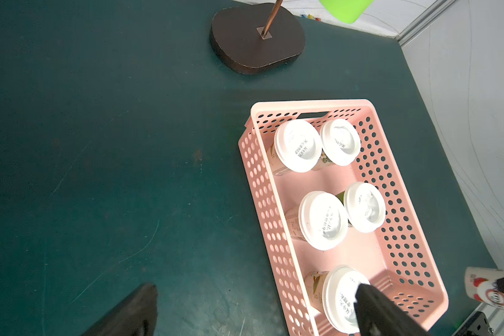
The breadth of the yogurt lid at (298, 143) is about 6.8 centimeters.
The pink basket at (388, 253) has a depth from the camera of 38.5 centimeters.
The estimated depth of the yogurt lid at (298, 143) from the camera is 28.6 centimeters.
